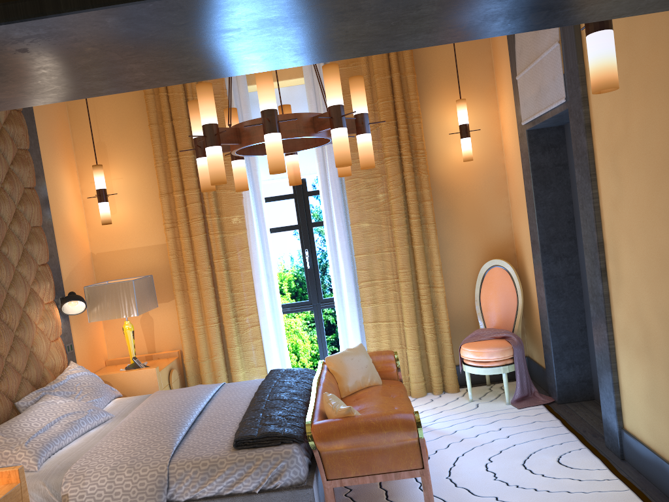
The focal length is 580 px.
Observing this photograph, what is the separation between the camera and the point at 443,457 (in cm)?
387

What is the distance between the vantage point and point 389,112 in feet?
16.5

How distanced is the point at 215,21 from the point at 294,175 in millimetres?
2648

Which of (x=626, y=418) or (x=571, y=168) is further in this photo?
(x=571, y=168)

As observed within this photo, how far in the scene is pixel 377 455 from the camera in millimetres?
3112

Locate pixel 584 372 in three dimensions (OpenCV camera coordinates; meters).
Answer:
(1.97, 0.86, 4.55)

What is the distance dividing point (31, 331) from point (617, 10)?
4.04 metres

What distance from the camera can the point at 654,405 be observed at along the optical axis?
3.07m

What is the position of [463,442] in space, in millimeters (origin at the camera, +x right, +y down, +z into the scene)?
(909, 1261, 4081)

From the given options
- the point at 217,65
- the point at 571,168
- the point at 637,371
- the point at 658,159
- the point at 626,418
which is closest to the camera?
the point at 217,65

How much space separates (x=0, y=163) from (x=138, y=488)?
2.48 m

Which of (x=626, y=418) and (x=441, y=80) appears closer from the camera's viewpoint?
(x=626, y=418)

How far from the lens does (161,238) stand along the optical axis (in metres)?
5.39

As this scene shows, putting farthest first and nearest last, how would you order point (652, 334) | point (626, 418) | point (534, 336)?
point (534, 336)
point (626, 418)
point (652, 334)

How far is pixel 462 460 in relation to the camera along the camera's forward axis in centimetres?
379

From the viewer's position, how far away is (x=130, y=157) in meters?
5.34

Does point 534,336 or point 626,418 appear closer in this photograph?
point 626,418

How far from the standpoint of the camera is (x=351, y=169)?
5138 millimetres

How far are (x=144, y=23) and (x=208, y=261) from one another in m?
4.12

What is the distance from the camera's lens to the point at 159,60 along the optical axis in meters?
1.42

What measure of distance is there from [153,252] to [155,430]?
2.35 meters

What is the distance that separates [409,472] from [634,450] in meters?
1.35

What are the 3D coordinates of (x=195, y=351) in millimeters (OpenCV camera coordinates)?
(-1273, 814, 5312)
